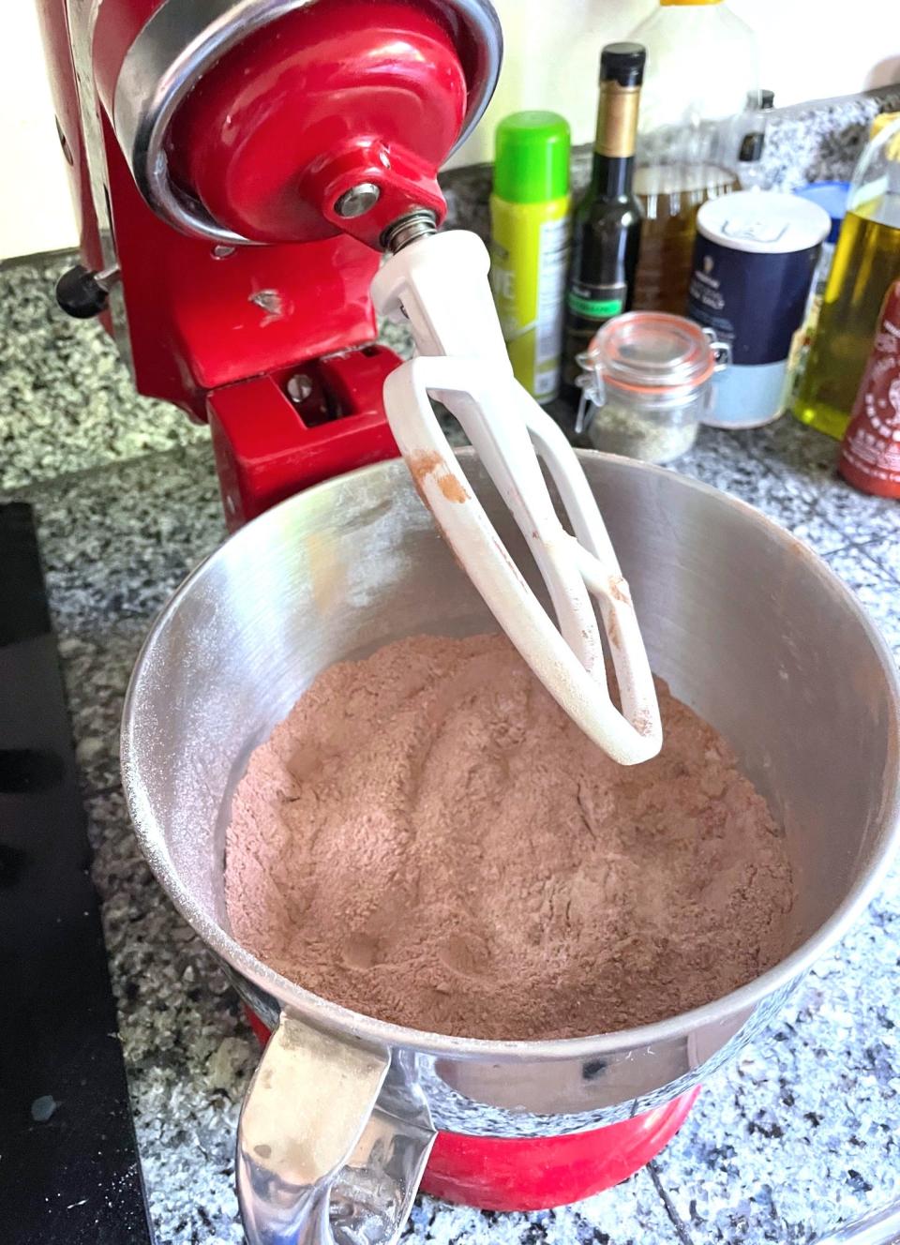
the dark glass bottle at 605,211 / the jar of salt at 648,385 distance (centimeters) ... 10.8
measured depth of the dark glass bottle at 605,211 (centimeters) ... 93.8
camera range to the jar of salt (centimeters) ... 94.0
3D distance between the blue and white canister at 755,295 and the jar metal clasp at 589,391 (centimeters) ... 11.7
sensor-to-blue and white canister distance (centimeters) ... 95.2
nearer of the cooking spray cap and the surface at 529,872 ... surface at 529,872
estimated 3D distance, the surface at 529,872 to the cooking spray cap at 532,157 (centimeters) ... 42.9
